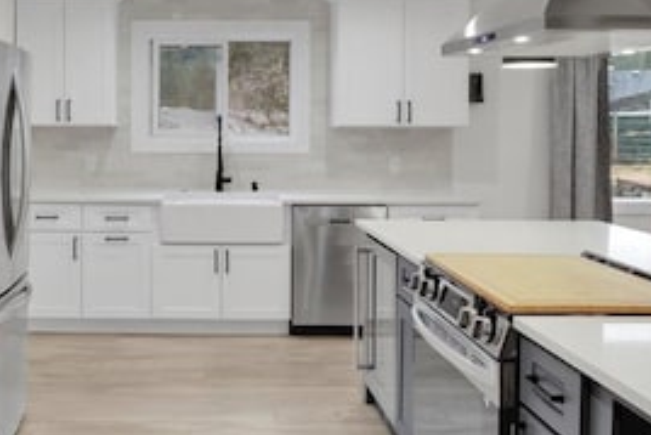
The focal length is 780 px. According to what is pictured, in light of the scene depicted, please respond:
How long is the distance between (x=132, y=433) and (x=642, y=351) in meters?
2.35

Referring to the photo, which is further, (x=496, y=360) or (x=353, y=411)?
(x=353, y=411)

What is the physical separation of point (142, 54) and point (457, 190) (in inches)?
97.7

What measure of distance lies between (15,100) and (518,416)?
2161 mm

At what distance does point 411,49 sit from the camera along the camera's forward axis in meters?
5.29

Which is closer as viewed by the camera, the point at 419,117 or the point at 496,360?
the point at 496,360

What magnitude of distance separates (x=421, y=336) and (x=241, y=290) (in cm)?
239

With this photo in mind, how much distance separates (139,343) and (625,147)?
391 cm

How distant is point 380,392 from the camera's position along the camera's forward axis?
3780 millimetres

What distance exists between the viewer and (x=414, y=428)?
3.10 m

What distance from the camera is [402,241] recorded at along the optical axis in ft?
10.8

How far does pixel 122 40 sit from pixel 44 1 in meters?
0.66

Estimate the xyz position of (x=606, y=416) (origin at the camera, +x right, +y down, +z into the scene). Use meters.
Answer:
(0.55, 0.39, 1.77)

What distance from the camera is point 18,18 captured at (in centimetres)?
488

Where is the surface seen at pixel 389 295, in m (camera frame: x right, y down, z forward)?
(0.25, 0.31, 3.49)

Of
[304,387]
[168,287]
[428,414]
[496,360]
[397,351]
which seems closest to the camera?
[496,360]

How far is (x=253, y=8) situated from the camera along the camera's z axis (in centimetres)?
549

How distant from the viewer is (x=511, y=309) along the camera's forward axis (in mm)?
2147

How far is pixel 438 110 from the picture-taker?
17.8ft

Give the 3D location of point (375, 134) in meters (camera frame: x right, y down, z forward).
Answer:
(0.34, -0.61, 5.74)

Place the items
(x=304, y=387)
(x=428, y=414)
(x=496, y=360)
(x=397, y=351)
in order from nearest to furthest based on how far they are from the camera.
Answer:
(x=496, y=360)
(x=428, y=414)
(x=397, y=351)
(x=304, y=387)

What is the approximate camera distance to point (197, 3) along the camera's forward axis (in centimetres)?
542

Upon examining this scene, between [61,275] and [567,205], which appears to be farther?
[567,205]
